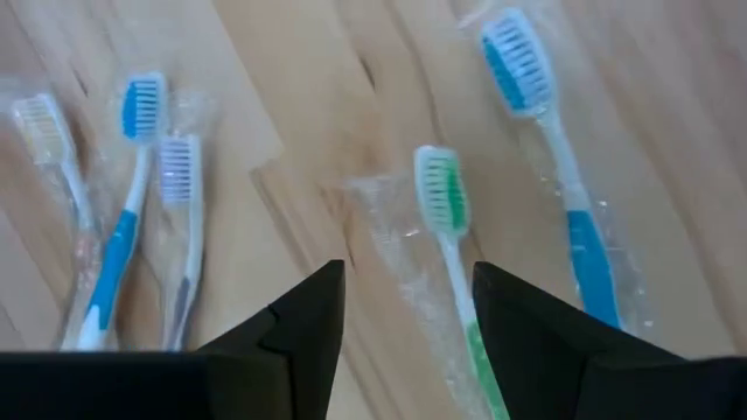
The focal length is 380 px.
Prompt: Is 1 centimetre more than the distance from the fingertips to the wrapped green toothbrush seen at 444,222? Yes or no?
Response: No

